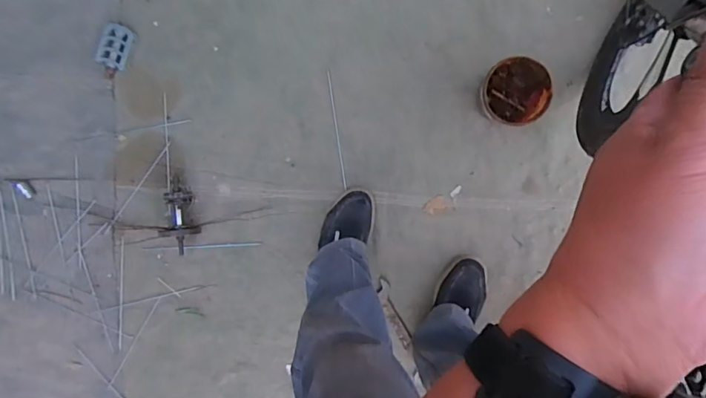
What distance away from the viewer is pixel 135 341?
1.058 metres

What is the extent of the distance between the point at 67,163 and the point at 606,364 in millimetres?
1043

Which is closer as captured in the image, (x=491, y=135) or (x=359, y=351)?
(x=359, y=351)

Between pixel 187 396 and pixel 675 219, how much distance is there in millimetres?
1132

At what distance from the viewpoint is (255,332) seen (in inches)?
41.44

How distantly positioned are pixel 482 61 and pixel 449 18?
10.8 cm

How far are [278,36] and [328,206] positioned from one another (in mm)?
363

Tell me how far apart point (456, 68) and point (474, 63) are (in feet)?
0.124

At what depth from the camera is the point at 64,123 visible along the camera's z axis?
0.941 metres

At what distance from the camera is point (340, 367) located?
0.580 meters

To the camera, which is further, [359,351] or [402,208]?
[402,208]

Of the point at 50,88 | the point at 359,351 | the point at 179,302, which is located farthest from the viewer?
the point at 179,302

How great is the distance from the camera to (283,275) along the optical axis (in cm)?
103.9

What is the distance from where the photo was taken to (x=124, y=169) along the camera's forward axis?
38.61 inches

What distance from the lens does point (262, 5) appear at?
93.2 cm

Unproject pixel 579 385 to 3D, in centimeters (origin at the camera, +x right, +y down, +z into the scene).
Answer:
(8.1, 6.6, 16.8)

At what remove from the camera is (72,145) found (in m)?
0.951

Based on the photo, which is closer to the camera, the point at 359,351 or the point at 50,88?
the point at 359,351

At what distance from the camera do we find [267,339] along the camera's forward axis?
1.054 metres

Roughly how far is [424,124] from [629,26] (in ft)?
1.307

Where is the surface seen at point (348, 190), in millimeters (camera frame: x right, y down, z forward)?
(-9, -18, 998)

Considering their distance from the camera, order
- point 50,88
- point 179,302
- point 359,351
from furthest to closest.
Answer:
point 179,302
point 50,88
point 359,351

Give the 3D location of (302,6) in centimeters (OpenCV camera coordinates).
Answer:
(-10.1, -38.3, 93.9)
